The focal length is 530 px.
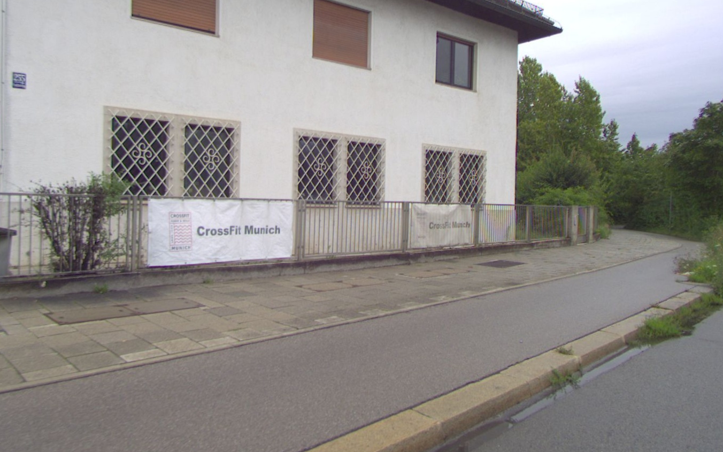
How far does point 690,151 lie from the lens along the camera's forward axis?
104 ft

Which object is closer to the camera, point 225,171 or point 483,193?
point 225,171

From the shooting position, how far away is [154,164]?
9.91 meters

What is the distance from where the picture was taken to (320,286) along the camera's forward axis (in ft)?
24.9

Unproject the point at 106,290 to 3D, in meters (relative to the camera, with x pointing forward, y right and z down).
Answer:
(6.37, -3.20, 0.78)

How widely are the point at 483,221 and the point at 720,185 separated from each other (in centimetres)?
1935

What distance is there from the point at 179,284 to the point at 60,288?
5.02 ft

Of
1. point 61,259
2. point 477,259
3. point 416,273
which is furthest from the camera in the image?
point 477,259

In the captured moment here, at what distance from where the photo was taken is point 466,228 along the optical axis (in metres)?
12.7

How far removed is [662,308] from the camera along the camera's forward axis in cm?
784

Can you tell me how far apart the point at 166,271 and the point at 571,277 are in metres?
6.87

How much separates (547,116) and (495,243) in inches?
1722

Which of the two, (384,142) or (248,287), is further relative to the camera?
(384,142)

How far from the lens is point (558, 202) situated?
1650 cm

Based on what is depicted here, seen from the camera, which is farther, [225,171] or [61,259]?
[225,171]

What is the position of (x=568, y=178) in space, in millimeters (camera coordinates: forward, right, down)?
(21971, 8050, -1799)

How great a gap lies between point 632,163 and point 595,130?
1573 cm

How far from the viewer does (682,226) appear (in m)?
40.0

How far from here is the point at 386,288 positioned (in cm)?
783

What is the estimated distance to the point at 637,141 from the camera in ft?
219

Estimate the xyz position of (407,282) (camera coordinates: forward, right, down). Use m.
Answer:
(8.40, 0.68, 0.85)

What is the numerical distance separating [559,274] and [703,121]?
23465 mm

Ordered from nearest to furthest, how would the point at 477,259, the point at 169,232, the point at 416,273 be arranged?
1. the point at 169,232
2. the point at 416,273
3. the point at 477,259
